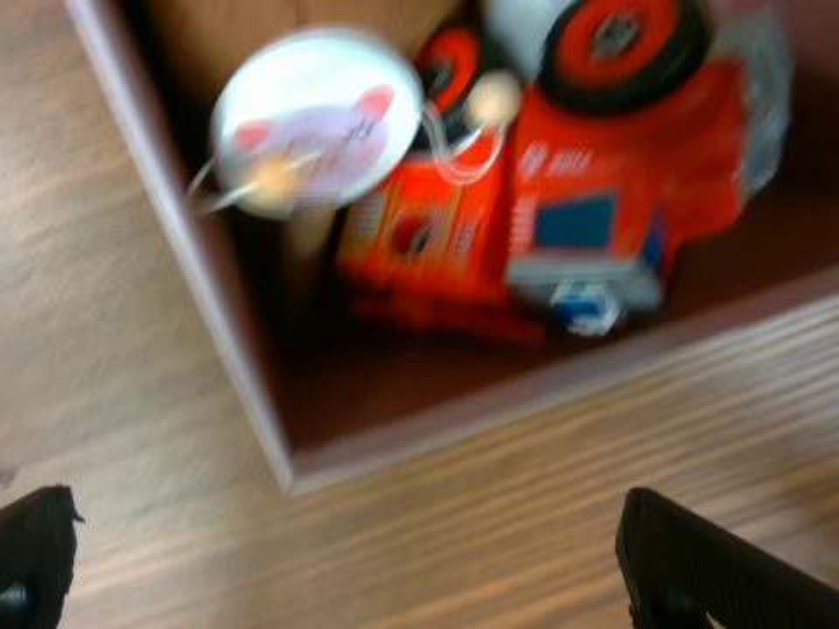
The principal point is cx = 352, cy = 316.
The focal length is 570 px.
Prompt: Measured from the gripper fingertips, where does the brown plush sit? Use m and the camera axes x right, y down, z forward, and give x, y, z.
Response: (-0.026, -0.091, 0.020)

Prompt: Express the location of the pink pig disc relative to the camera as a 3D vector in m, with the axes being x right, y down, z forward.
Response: (-0.006, -0.046, 0.121)

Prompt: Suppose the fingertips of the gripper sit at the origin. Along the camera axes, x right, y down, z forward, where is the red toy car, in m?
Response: (0.045, -0.051, 0.030)

